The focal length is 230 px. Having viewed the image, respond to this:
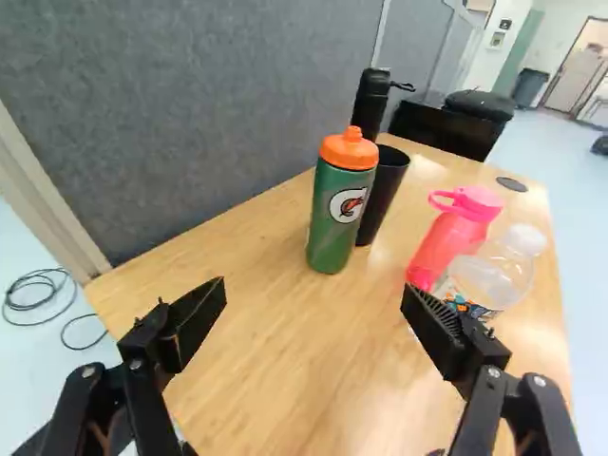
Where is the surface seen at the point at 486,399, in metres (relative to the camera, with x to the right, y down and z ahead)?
(0.073, 0.068, 0.092)

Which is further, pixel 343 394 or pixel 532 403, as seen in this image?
pixel 343 394

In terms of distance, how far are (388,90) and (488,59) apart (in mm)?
6444

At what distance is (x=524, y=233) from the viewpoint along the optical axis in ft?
0.606

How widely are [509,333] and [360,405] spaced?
254 millimetres

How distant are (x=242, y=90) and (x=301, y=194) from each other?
0.783ft

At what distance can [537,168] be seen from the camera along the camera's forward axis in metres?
2.693

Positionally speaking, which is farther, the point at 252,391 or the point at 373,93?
the point at 373,93

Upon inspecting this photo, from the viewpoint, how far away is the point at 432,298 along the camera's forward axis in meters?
0.157

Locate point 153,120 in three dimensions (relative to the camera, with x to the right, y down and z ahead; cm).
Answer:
(-22.6, -16.7, 31.7)

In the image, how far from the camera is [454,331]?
0.126m

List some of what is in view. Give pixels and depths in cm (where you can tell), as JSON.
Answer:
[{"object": "green bottle", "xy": [333, 211], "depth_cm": 29.3}, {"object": "clear water bottle", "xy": [499, 275]}, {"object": "pink bottle", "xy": [453, 234], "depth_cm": 29.7}, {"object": "wooden table", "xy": [256, 332], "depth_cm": 29.7}, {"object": "black cup", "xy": [383, 190], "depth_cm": 35.1}]

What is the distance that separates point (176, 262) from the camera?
0.366m

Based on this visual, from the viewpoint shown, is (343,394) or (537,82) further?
(537,82)

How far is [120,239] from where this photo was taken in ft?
1.154

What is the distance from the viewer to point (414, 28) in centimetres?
82.8

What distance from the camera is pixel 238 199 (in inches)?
20.53

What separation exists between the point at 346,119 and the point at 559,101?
7429 mm
